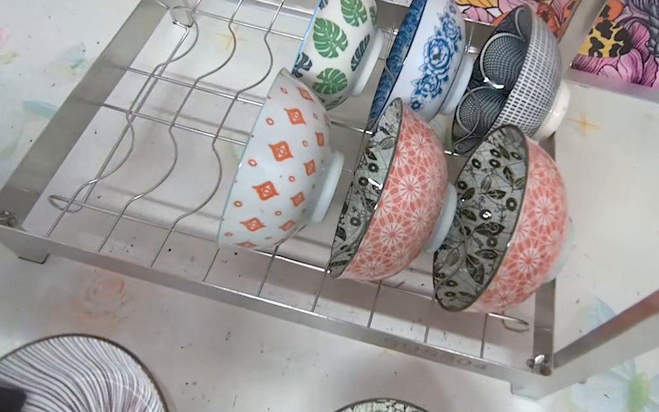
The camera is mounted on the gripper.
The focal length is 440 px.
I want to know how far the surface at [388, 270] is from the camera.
25.6 centimeters.
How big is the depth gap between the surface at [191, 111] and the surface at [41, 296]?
8.2 centimeters.
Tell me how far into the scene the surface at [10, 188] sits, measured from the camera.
31.0 centimeters.
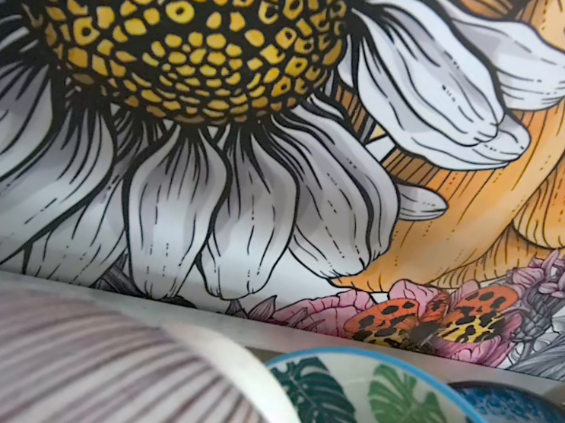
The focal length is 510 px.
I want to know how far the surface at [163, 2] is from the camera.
17.5 centimeters.
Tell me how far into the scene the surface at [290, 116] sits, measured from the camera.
21.5 centimeters.
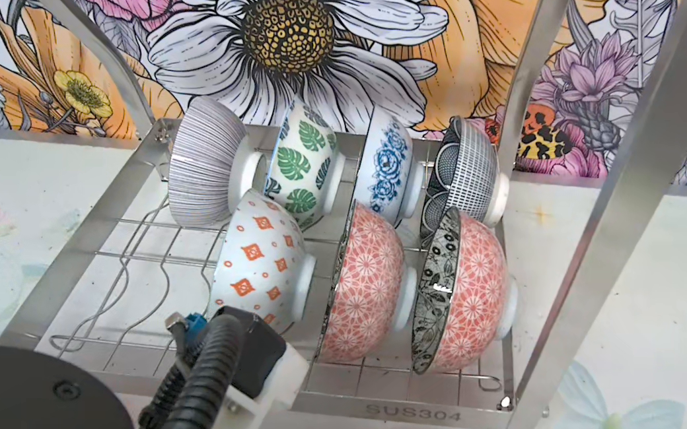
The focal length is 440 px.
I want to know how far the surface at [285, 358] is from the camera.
20.1 centimeters.
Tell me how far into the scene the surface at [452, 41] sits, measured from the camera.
48.9 centimeters.
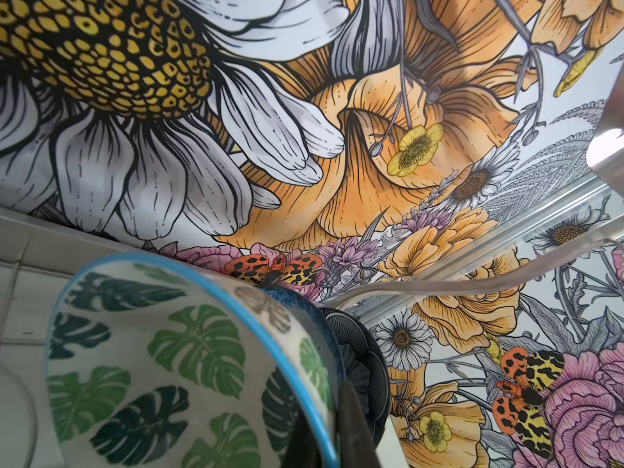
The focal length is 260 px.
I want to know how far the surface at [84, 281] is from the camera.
9.9 centimeters.
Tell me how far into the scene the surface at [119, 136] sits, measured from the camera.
18.8 centimeters.
